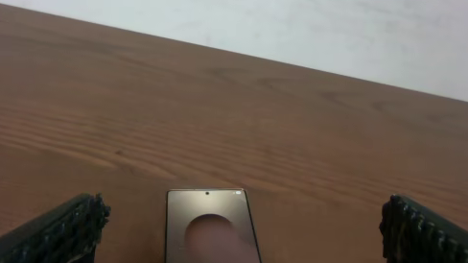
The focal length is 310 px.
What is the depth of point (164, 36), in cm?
60.7
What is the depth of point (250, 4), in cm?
56.9
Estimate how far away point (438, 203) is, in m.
0.365
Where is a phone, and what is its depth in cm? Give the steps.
Pixel: (210, 238)
Endpoints: (166, 232), (254, 232)
Apparent size = 254 - 166 = 88 px
Real size: about 7.5 cm
Distance = focal length * real size / apparent size = 310 * 7.5 / 88 = 26.4 cm
